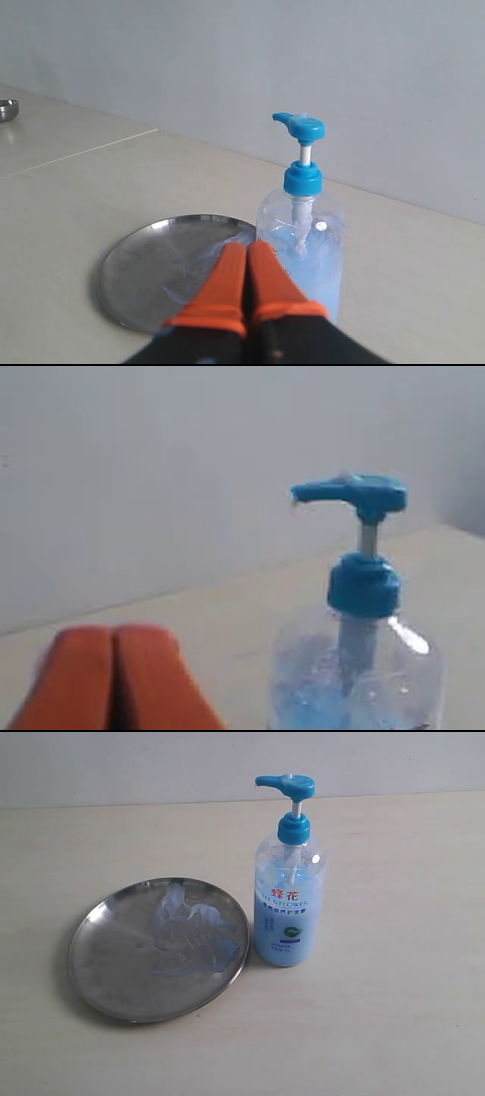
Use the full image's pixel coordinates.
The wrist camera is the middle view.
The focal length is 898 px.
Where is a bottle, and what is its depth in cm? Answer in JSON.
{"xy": [356, 728], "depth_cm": 44.2}
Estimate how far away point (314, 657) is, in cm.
46.6
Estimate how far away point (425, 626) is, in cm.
87.5
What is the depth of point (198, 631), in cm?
85.0
